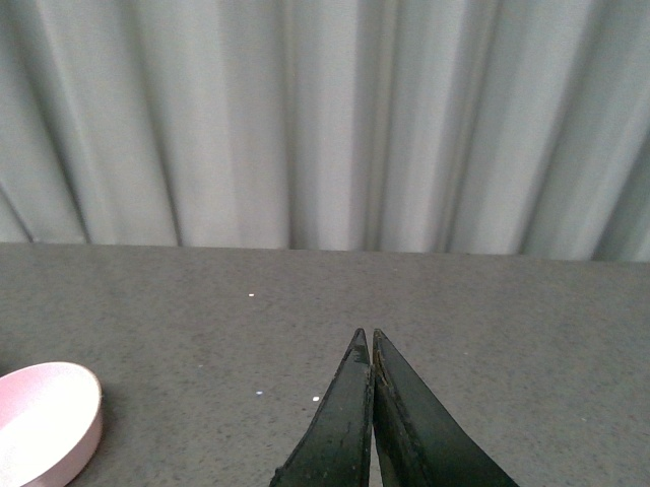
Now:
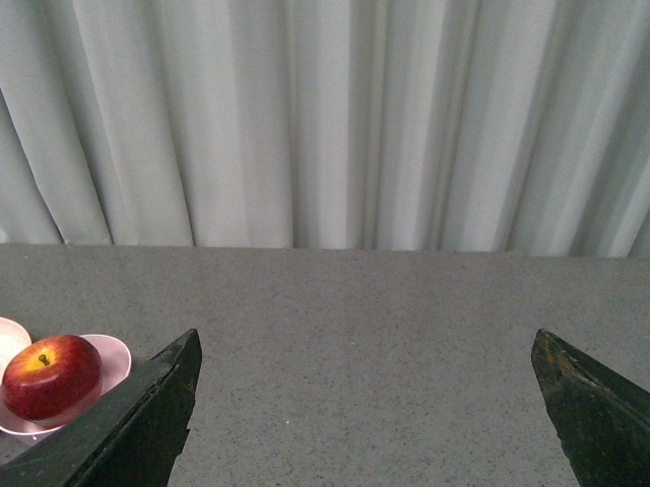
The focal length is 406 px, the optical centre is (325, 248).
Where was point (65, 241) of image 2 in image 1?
[34, 240]
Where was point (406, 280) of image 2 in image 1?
[416, 288]
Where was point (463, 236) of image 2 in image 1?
[476, 237]
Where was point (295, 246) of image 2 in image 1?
[291, 246]
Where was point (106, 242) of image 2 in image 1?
[80, 241]
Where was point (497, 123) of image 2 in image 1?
[521, 112]
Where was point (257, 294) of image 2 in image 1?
[249, 305]
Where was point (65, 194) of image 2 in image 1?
[31, 188]
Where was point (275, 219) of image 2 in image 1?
[270, 218]
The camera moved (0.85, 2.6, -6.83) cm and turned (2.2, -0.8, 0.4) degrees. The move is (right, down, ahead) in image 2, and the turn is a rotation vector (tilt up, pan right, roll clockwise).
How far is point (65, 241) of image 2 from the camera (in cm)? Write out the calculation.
In image 1: (34, 240)
Lens distortion: small
Corrected for the turn = (34, 240) rotated by (-2.2, 0.8, -0.4) degrees = (42, 258)
Shift in x = 42 - 65 = -23 px
Pixels from centre = 42 - 325 = -283 px
Depth = (focal length · move right - pixels from centre · move ahead) / shift = (406 · 0.85 - (-283) · (-6.83)) / (-23) = (345.1 - 1932.89) / (-23) = -1587.79 / (-23) = 69.0 cm
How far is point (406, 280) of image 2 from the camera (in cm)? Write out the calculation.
In image 1: (416, 288)
Lens distortion: small
Corrected for the turn = (416, 288) rotated by (-2.2, 0.8, -0.4) degrees = (423, 303)
Shift in y = 303 - 280 = 23 px
Pixels from centre = 303 - 248 = 55 px
Depth = (focal length · move down - pixels from centre · move ahead) / shift = (406 · 2.6 - 55 · (-6.83)) / 23 = (1055.6 - (-375.65)) / 23 = 1431.25 / 23 = 62.2 cm
